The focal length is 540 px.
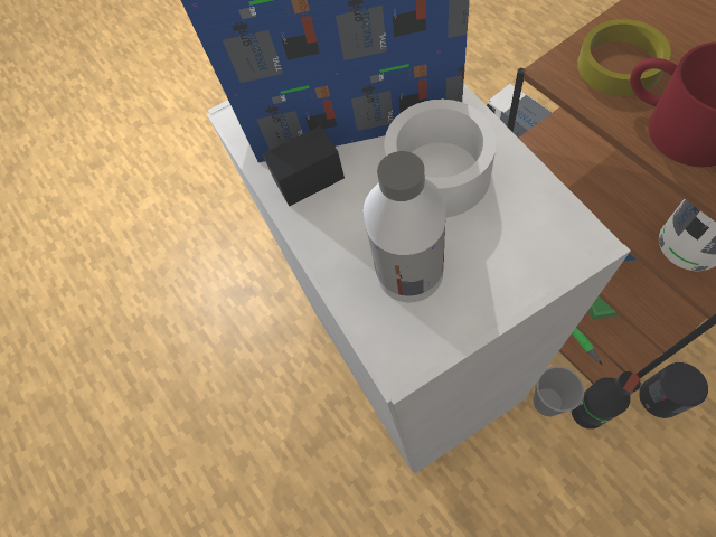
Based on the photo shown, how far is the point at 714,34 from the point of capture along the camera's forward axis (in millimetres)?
602

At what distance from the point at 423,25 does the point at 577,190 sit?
0.366 meters

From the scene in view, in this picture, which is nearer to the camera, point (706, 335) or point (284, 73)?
point (284, 73)

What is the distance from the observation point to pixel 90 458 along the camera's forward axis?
1051 mm

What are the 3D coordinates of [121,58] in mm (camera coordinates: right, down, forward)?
(-673, -597, 1541)

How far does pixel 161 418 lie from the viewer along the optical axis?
3.500 ft

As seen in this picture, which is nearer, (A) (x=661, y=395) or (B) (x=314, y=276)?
(B) (x=314, y=276)

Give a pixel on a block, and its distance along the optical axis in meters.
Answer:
(304, 165), 0.483 meters

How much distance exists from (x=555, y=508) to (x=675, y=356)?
0.367 metres

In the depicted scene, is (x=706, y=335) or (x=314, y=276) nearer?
(x=314, y=276)

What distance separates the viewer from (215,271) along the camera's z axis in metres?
1.198

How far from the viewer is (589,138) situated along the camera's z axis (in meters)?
0.726

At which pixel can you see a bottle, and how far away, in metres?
[406,228], 0.357 metres

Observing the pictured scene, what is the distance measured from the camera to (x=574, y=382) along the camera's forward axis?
91.1cm

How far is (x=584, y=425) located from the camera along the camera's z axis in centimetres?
94.6

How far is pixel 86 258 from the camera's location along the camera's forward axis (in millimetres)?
1255

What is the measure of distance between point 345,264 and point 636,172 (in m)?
0.449

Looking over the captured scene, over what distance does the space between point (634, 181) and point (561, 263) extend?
31.6 cm

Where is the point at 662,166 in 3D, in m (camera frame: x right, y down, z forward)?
(0.310, -0.104, 0.536)
